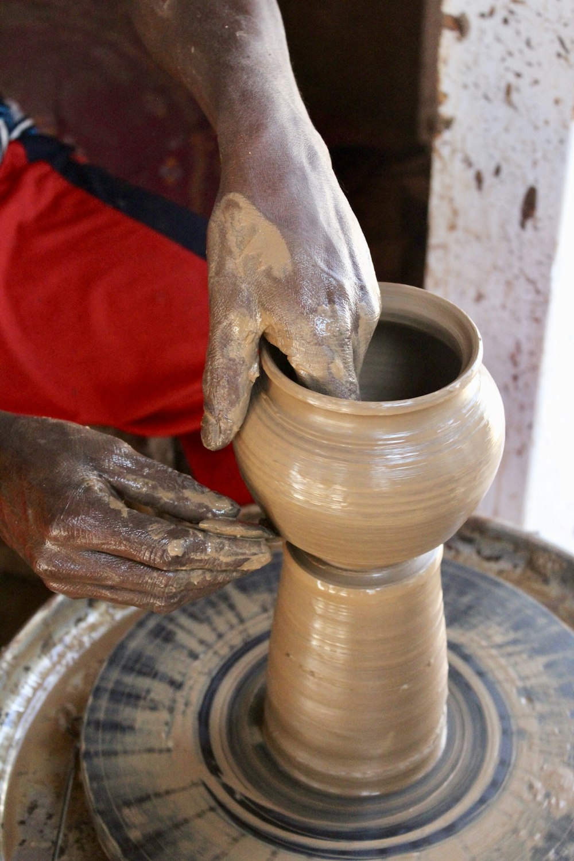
With the gripper opened to 5 centimetres, will the base of clay column at <356, 674> fit between the fingers? Answer yes or no.
No
With the gripper opened to 7 centimetres, will the bulbous pot body at <379, 439> fit between the fingers? Answer yes or no.
No
What would the clay vessel rim at <390, 404> measure tip to tip? No need to be exact. Say it as you would aloud.
Ten centimetres
I want to know how far the wet clay pot at <369, 542> is from the bulbous pot body at <379, 439>. No need to be exact. Say it as you would aloud.
Five centimetres
What's the physical length of the wet clay pot at <369, 542>? No need to be exact. Say it as you would aloud.
Twenty-seven centimetres
From this vantage point, how far off is the wet clay pot at <369, 542>? No need to be exact. Say it as you would aloud.
Sixty-seven centimetres
